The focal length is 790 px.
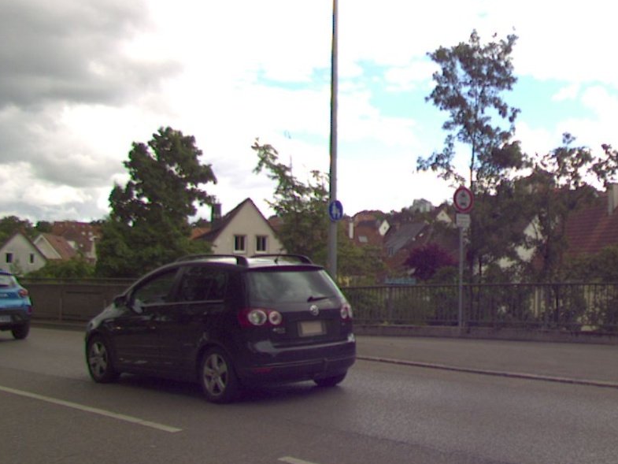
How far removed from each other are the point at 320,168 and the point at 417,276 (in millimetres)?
32248

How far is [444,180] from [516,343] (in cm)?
714

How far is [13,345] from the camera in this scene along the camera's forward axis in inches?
661

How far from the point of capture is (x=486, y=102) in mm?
22450

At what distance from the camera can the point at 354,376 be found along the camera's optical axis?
7.61 meters

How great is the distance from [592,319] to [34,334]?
40.7 feet

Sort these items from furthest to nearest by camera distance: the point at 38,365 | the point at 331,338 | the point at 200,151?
the point at 200,151, the point at 38,365, the point at 331,338

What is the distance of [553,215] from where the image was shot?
756 inches

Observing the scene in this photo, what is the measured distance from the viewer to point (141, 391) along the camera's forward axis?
9789 mm

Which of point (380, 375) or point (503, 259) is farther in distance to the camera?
point (503, 259)

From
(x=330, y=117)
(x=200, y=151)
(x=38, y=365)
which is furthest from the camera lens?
(x=200, y=151)

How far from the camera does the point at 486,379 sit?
962 centimetres

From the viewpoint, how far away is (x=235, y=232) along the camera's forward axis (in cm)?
6222

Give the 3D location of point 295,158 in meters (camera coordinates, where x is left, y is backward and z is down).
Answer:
(0.35, -27.92, -2.46)

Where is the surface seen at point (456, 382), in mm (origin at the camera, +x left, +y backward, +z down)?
(-1814, -9463, 1795)

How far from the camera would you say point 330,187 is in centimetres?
2816

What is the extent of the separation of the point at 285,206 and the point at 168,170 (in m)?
7.65

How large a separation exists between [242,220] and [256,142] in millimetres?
34215

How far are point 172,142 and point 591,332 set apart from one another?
2085 cm

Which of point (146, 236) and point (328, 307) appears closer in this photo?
point (328, 307)

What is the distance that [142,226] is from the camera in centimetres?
3255

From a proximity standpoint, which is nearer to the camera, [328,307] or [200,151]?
[328,307]

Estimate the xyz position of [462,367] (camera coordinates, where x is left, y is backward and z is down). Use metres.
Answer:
(-2.11, -10.60, 1.82)
